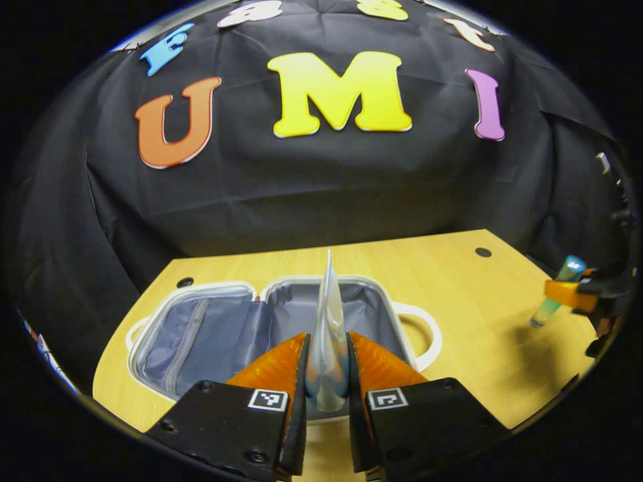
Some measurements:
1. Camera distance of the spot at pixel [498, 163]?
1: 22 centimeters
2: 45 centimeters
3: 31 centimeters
2
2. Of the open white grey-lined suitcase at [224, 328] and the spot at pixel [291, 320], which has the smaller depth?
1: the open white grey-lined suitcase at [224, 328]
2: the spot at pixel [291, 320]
1
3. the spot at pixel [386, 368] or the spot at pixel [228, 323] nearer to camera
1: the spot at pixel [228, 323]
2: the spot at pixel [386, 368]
2
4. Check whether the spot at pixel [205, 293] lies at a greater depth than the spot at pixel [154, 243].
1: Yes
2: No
2
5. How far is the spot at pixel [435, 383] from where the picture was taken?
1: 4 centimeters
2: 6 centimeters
2
